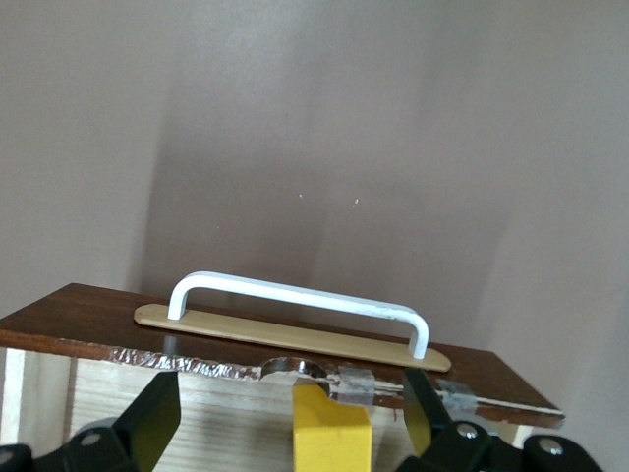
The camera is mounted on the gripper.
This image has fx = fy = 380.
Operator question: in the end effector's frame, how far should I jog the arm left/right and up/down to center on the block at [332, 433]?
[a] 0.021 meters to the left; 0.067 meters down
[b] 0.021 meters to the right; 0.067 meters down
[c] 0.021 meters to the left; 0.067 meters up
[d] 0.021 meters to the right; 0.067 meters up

b

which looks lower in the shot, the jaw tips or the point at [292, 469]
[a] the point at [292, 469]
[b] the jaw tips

a

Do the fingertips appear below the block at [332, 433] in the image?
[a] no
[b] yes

a

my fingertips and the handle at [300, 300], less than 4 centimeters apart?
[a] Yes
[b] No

b

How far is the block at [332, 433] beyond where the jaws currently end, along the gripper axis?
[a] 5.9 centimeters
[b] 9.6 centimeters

a

